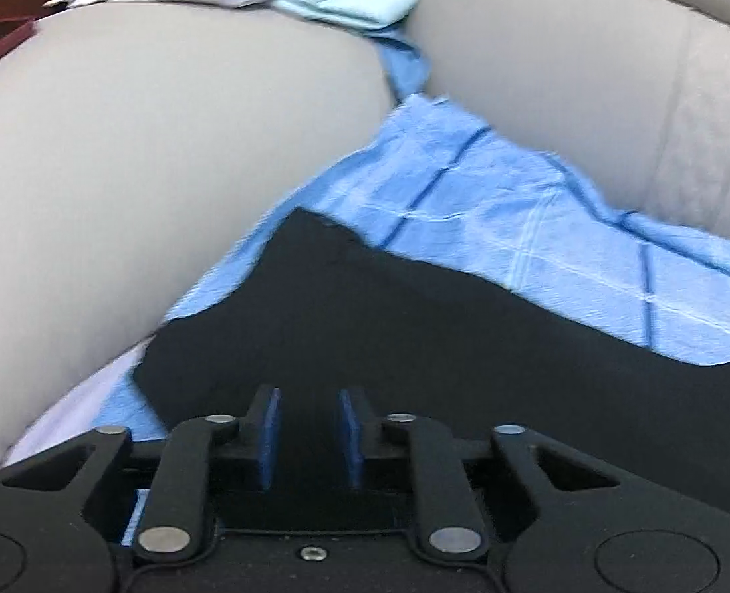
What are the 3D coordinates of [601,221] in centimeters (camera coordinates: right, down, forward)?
(22.8, -7.0, 43.7)

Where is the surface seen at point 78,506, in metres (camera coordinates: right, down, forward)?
(-0.042, 0.032, 0.061)

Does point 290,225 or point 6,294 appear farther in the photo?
point 290,225

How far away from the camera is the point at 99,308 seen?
26.1 cm

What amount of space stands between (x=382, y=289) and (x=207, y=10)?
1.021ft

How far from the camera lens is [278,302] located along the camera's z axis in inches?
10.95

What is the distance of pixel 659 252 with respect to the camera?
15.85 inches

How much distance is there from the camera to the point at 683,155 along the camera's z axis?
415mm

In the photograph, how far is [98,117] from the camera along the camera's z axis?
276 mm

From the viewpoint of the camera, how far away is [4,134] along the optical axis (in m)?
0.231

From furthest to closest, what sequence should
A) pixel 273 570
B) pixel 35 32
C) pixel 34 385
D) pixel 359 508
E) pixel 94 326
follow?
pixel 35 32
pixel 94 326
pixel 34 385
pixel 359 508
pixel 273 570

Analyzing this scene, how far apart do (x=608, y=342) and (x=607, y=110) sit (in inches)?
11.36

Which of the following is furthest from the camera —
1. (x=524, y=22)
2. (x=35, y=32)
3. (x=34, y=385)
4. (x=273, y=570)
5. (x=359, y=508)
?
(x=524, y=22)

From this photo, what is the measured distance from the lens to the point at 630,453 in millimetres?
221

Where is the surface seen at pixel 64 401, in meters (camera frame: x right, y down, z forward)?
(-0.171, 0.062, 0.244)

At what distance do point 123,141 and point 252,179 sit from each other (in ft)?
0.325

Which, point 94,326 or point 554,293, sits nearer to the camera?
point 94,326

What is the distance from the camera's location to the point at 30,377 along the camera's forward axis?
0.226m

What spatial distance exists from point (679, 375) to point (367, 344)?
0.191m

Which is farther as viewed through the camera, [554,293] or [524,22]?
[524,22]

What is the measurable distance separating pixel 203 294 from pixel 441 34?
40.4 cm

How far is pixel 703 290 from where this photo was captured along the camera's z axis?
1.173ft

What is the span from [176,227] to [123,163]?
2.15 inches
